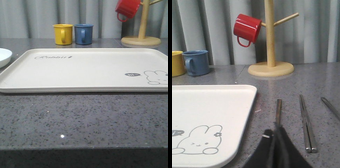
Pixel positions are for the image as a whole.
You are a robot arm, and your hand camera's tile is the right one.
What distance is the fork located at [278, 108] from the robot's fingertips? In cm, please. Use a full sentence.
The fork located at [278, 108] sits 25.1 cm from the gripper's fingertips.

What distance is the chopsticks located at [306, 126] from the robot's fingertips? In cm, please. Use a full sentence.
The chopsticks located at [306, 126] sits 20.1 cm from the gripper's fingertips.

